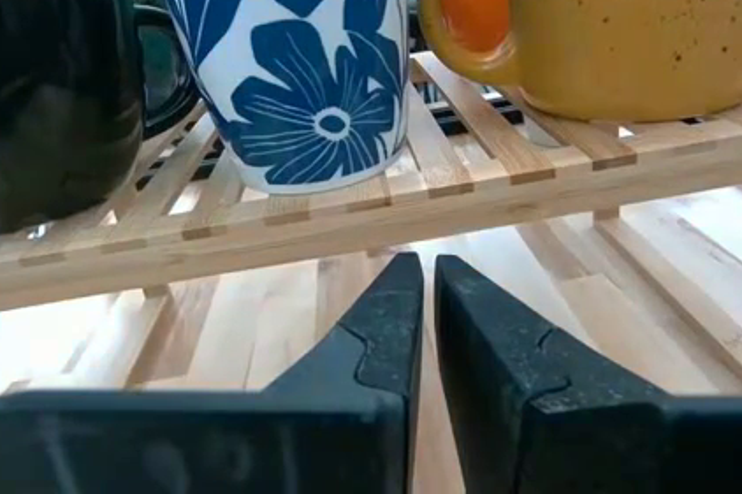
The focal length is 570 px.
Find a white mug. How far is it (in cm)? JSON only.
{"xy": [289, 20], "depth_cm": 17.3}
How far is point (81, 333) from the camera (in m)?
0.444
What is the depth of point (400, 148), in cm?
21.9
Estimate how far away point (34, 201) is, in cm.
20.2
